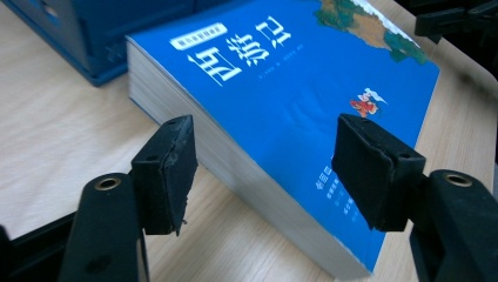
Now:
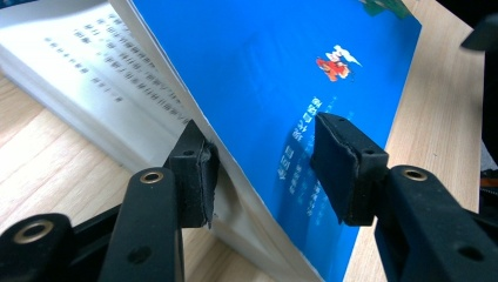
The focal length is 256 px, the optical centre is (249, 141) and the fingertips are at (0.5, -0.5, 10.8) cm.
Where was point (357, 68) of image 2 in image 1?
[384, 106]
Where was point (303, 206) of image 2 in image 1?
[340, 207]
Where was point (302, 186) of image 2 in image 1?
[339, 193]
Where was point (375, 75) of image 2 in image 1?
[400, 112]
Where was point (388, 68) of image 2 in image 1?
[410, 105]
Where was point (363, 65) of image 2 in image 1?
[389, 103]
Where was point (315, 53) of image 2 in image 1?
[348, 95]
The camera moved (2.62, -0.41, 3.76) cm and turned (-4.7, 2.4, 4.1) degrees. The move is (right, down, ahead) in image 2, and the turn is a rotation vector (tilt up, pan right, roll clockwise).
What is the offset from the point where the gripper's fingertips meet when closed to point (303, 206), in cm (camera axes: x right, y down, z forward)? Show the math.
Match in image 1: (340, 207)
Lens distortion: small
Without the rotation = (340, 207) rotated by (4.7, -2.4, -4.1) degrees = (330, 178)
Disparity in y = 178 - 206 = -28 px
Pixels from centre = 178 - 141 = 37 px
Depth = (focal length * move down - pixels from centre * move ahead) / disparity = (256 * (-0.41) - 37 * 3.76) / (-28) = (-104.96 - 139.12) / (-28) = -244.08 / (-28) = 8.7 cm
Right of the camera = (x - centre x) * depth / focal length = (303 - 249) * 8.7 / 256 = 1.8 cm
Down from the camera = (y - centre y) * depth / focal length = (206 - 141) * 8.7 / 256 = 2.2 cm
Offset = (right, down, depth) - fingertips = (1.8, 2.2, 8.7) - (0.5, -0.5, 10.8) = (1.3, 2.7, -2.1) cm
Between the fingers? no
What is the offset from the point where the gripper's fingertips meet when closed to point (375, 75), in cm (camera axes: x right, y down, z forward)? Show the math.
Match in image 1: (400, 112)
Lens distortion: small
Without the rotation = (400, 112) rotated by (4.7, -2.4, -4.1) degrees = (385, 81)
Disparity in x = 385 - 375 = 10 px
Pixels from centre = 385 - 249 = 136 px
Depth = (focal length * move right - pixels from centre * move ahead) / disparity = (256 * 2.62 - 136 * 3.76) / 10 = (670.72 - 511.36) / 10 = 159.36 / 10 = 15.9 cm
Right of the camera = (x - centre x) * depth / focal length = (375 - 249) * 15.9 / 256 = 7.8 cm
Down from the camera = (y - centre y) * depth / focal length = (75 - 141) * 15.9 / 256 = -4.1 cm
Offset = (right, down, depth) - fingertips = (7.8, -4.1, 15.9) - (0.5, -0.5, 10.8) = (7.3, -3.6, 5.1) cm
Between the fingers? no
